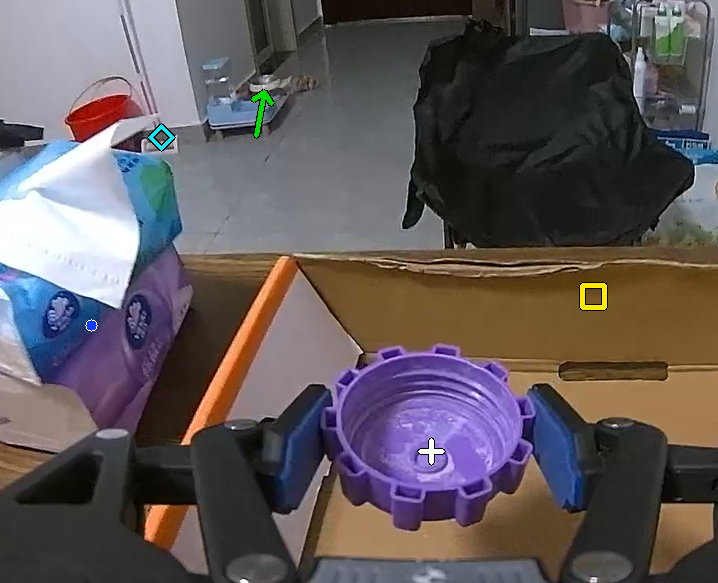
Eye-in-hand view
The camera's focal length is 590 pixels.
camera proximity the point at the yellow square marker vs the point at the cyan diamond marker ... the point at the yellow square marker
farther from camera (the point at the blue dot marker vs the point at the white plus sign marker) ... the point at the blue dot marker
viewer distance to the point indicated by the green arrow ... 2757 mm
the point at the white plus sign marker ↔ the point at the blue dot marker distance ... 185 mm
